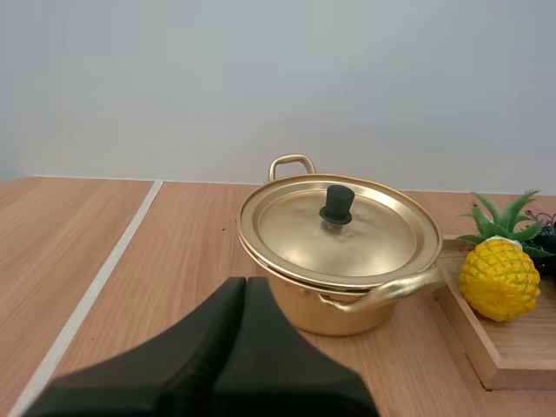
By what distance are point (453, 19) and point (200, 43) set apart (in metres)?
0.294

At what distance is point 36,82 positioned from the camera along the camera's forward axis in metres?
0.409

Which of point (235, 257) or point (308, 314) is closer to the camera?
point (308, 314)

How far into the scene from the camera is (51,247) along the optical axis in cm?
34.8

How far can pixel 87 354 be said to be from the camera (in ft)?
0.809

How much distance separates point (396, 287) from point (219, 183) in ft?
1.122

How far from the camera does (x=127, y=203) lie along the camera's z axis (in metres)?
0.428

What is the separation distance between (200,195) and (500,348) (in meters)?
0.370

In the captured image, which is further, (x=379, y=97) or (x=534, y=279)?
(x=379, y=97)

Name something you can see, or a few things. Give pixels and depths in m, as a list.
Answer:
- gold pot (343, 261): 0.245 m
- black knob (336, 204): 0.273 m
- yellow pineapple (499, 276): 0.258 m

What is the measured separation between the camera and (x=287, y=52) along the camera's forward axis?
39.9cm

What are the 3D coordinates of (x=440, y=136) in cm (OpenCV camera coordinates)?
(21.5, -9.8, 46.4)

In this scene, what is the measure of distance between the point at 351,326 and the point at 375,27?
0.330m

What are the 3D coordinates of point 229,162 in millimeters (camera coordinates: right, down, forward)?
(-77, -64, 476)

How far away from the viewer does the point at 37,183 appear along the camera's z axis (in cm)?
45.8

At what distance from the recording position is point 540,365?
0.768 feet

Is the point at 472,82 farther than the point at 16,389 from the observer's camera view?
Yes

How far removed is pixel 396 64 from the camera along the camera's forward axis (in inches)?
16.17
